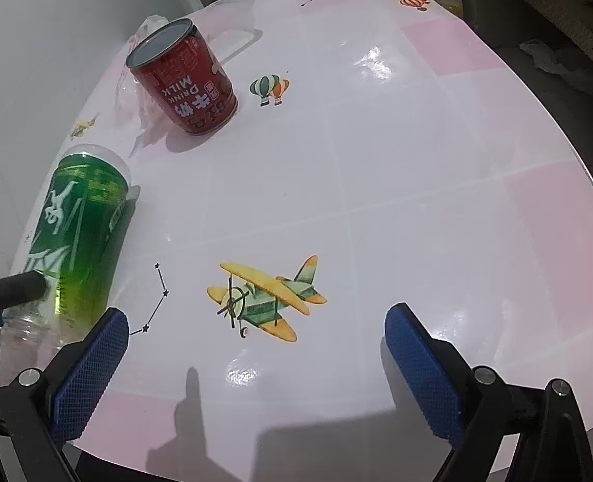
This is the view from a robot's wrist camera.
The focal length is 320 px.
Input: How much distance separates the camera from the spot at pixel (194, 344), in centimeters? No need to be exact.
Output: Depth: 17 centimetres.
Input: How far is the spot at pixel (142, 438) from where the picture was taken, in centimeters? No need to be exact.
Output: 15 centimetres.
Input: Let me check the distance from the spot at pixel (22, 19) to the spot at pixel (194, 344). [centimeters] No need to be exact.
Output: The distance is about 64 centimetres.
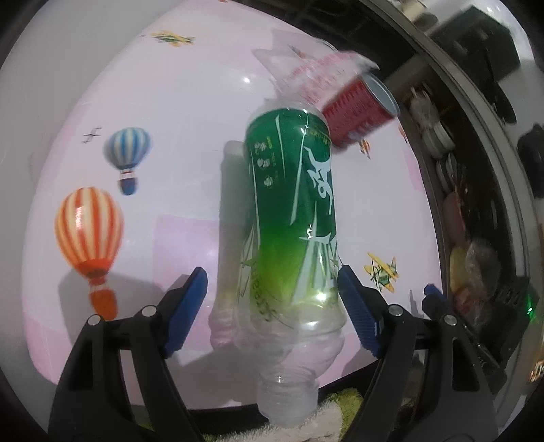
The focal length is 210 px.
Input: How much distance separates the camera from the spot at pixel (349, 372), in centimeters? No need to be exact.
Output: Depth: 15 centimetres.
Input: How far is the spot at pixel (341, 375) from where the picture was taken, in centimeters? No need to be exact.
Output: 15 centimetres.
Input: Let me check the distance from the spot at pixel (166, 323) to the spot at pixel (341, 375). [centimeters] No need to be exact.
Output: The distance is about 17 centimetres.
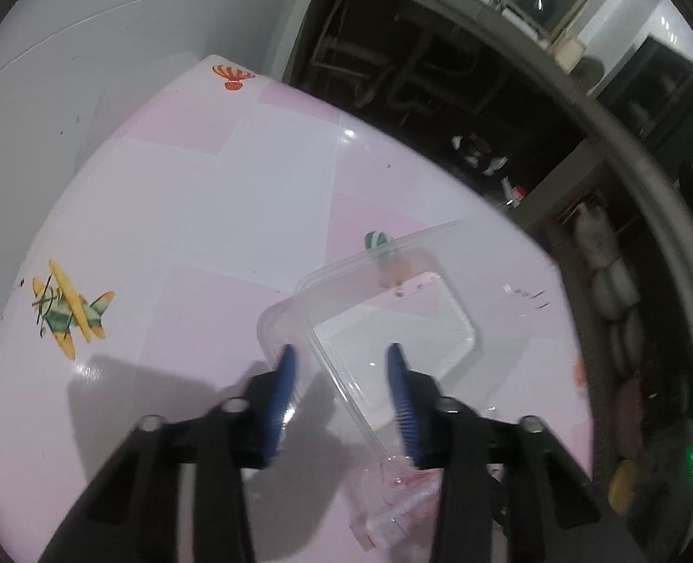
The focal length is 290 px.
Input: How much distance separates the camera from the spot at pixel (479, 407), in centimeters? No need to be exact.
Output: Depth: 19 centimetres.
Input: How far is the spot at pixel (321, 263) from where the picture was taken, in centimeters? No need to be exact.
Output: 20 centimetres.
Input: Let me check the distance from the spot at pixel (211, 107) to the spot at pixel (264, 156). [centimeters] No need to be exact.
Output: The distance is about 10 centimetres.
